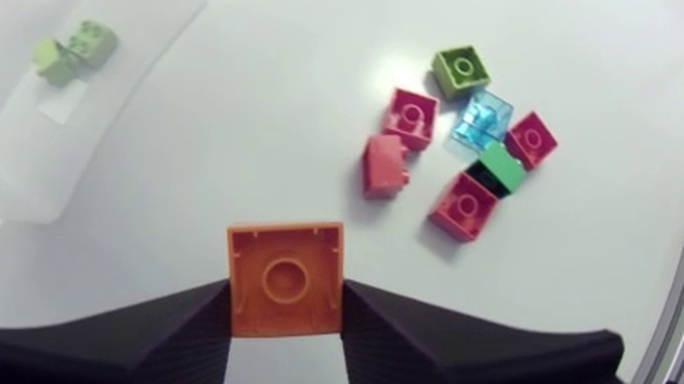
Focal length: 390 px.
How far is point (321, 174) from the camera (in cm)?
24.9
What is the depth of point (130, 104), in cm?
27.2
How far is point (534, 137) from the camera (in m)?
0.23
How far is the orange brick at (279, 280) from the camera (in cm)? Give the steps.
True size ~ 3.1 cm
Opposite edges: (228, 282), (342, 278)
Size in pixels = sqrt((342 - 228)**2 + (282 - 278)**2) = 114 px
Distance from the camera = focal length * true size / size in pixels = 390 * 3.1 / 114 = 10.6 cm
